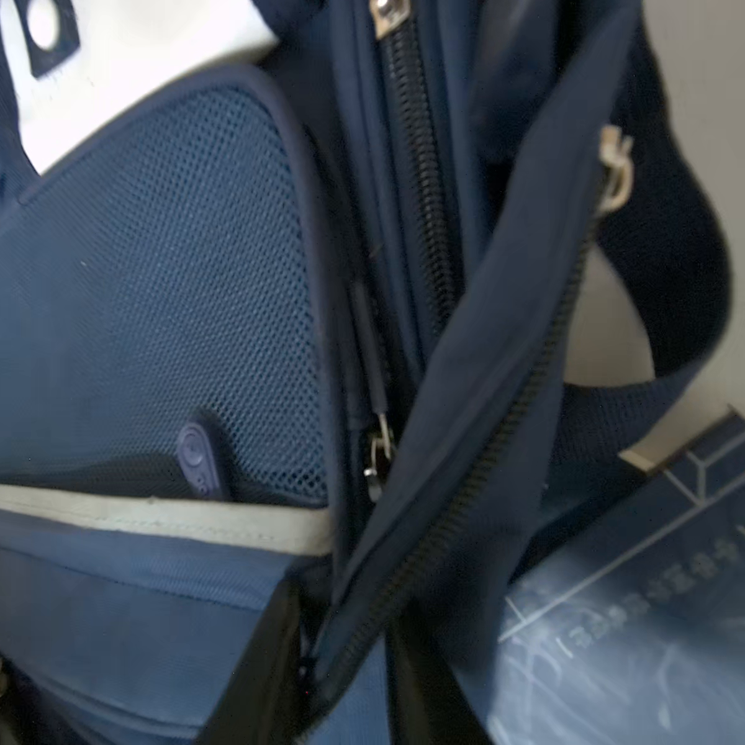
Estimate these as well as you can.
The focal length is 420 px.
Query: For alignment with the zipper located at (401, 79), would you move the gripper left or right?
Result: right
Query: In the image from the wrist camera, what shift lines the gripper up on the backpack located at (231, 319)?
Result: 1.0 inches to the left, 2.1 inches up
Query: what is distance of the backpack to the camera
Result: approx. 4.0 inches
Query: What is the projected distance from the fingertips to the zipper located at (401, 79) along the approach direction?
Result: approx. 1.3 inches
Query: From the hand camera, give the zipper located at (401, 79)'s vertical offset from the gripper centerline.
Result: 3.9 inches up
